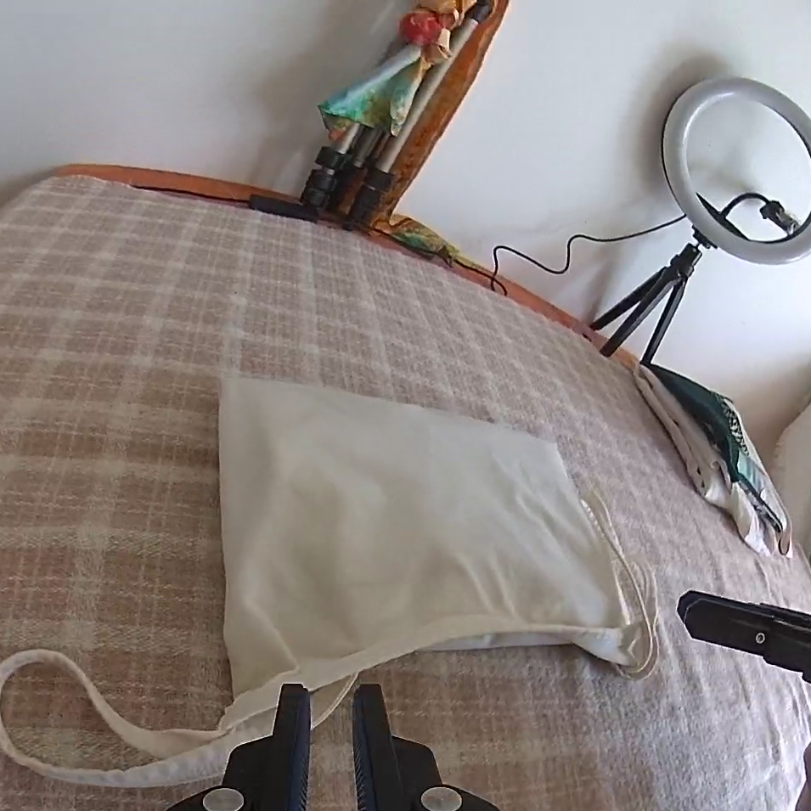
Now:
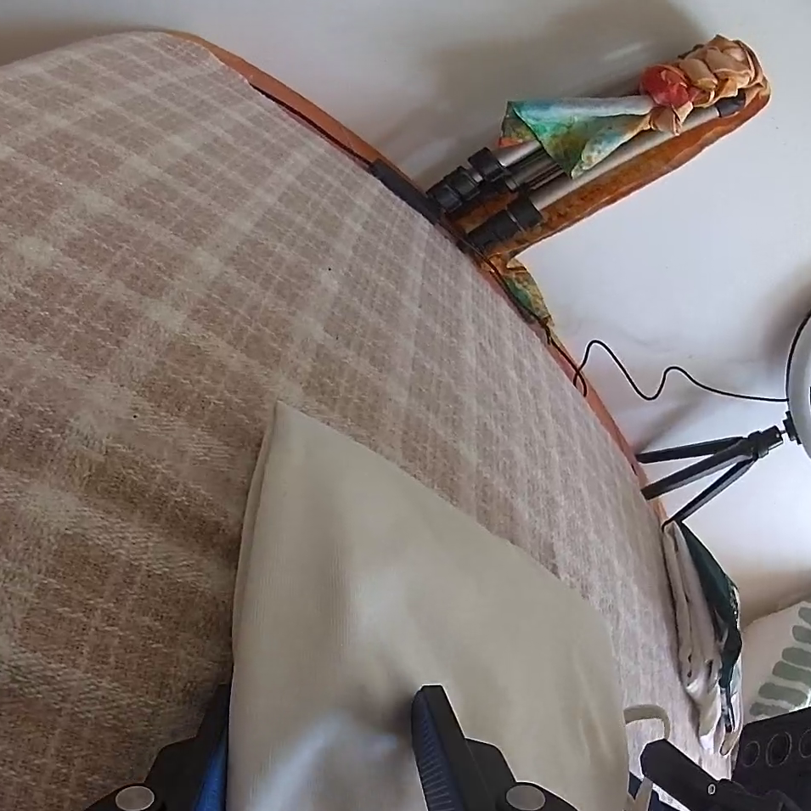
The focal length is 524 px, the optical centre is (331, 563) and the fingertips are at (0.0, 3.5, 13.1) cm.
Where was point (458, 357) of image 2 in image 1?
[357, 308]
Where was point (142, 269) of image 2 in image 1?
[116, 341]
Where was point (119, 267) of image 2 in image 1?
[102, 346]
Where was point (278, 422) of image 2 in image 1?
[223, 389]
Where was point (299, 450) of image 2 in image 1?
[236, 399]
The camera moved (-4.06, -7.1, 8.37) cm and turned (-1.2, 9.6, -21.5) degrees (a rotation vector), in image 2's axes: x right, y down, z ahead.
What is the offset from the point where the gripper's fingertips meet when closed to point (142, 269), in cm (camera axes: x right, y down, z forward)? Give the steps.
In image 1: (116, 341)
Lens distortion: too large to triangulate
Estimated depth ≈ 14.6 cm
Right of the camera ≈ -6.3 cm
Down from the camera ≈ -9.8 cm
Offset = (right, down, depth) - fingertips = (-6.3, -9.8, 14.6) - (0.0, 3.5, 13.1) = (-6.3, -13.3, 1.5) cm
Between the fingers? no
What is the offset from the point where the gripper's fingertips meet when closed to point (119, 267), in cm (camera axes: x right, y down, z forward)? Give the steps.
In image 1: (102, 346)
Lens distortion: too large to triangulate
Estimated depth ≈ 14.0 cm
Right of the camera ≈ -6.9 cm
Down from the camera ≈ -9.6 cm
Offset = (right, down, depth) - fingertips = (-6.9, -9.6, 14.0) - (0.0, 3.5, 13.1) = (-6.9, -13.1, 0.9) cm
Between the fingers? no
